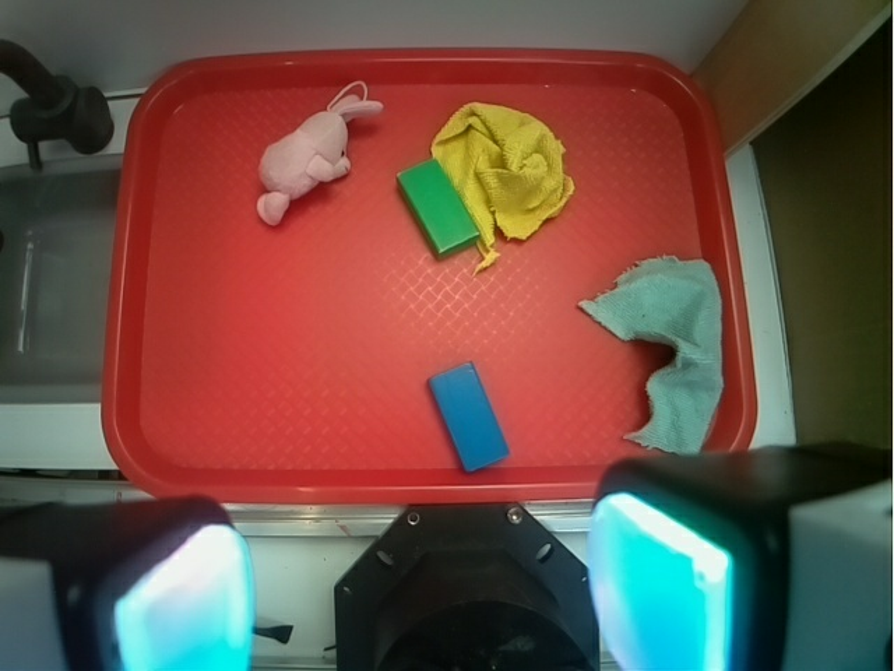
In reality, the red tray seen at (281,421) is 40.2 centimeters wide.
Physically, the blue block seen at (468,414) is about 6.1 centimeters in length.
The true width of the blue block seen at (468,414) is 2.9 centimeters.
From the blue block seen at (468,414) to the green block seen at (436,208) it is 12.8 centimeters.
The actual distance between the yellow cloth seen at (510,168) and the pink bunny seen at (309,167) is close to 12.0 centimeters.
